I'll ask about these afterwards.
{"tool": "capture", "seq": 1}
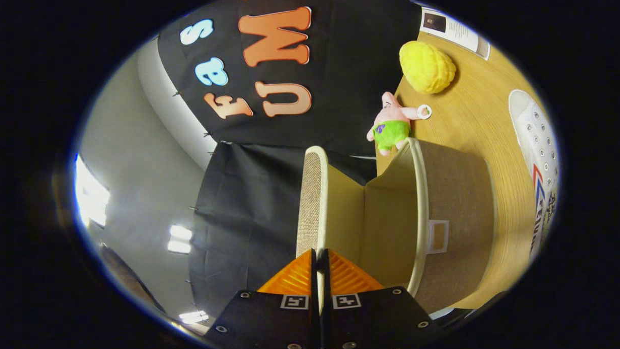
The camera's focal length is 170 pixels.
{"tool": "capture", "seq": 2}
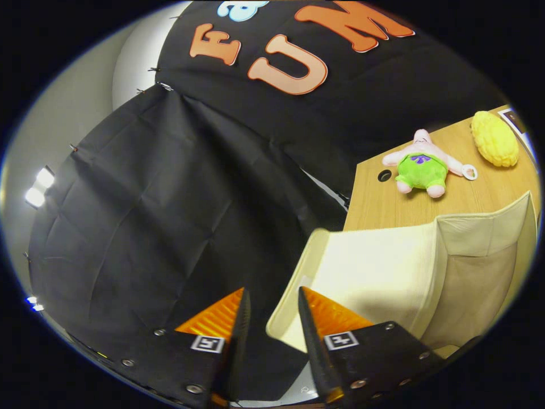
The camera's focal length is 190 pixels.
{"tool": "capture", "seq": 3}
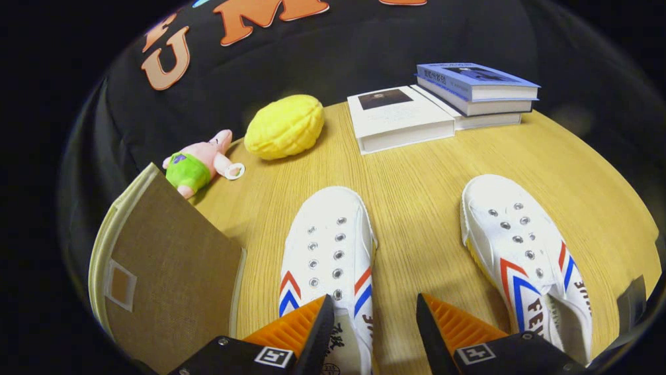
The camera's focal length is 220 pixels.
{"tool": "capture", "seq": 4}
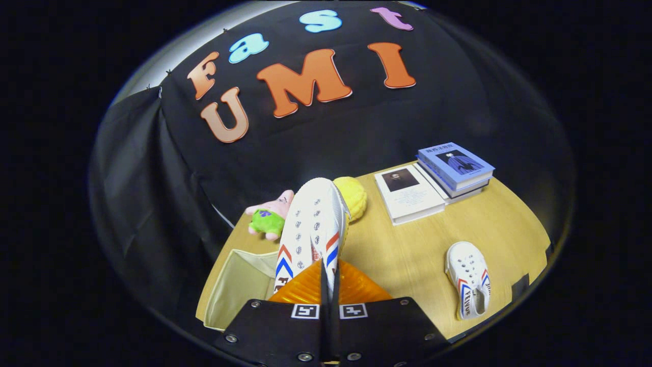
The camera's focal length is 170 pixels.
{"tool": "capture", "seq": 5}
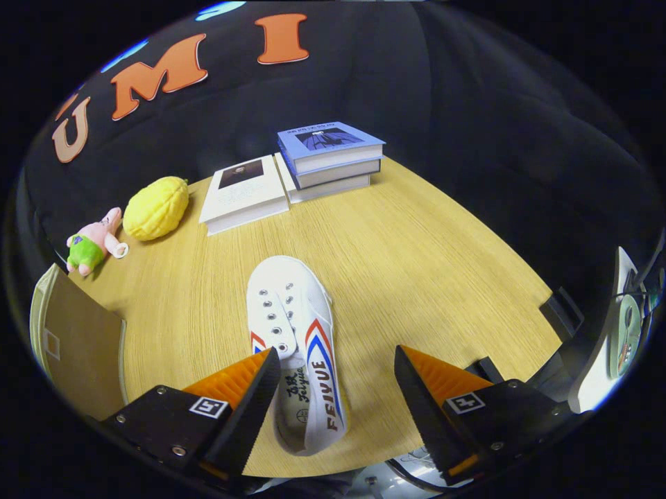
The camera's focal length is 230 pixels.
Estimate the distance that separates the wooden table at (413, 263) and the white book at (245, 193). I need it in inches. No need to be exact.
Straight line: 12 inches.

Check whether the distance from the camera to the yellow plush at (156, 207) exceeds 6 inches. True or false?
true

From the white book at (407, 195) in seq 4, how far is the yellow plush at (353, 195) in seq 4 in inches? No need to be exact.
The distance is about 6 inches.

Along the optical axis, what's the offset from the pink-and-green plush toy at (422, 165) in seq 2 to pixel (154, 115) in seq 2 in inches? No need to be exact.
The gap is 16 inches.

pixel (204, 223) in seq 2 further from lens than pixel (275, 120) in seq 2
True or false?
false

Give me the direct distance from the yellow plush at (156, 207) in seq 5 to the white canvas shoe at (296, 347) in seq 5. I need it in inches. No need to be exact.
roughly 16 inches

